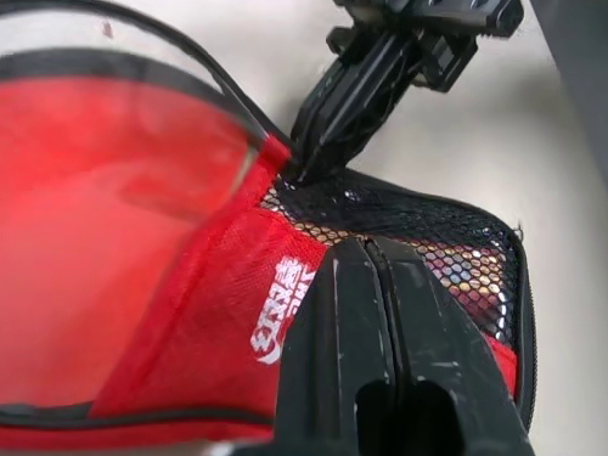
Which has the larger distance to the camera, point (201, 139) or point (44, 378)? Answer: Point (201, 139)
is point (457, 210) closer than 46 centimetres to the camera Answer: Yes
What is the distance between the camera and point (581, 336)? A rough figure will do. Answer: About 19 centimetres
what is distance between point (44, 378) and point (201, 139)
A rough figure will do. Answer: About 11 centimetres
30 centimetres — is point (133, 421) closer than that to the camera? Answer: Yes
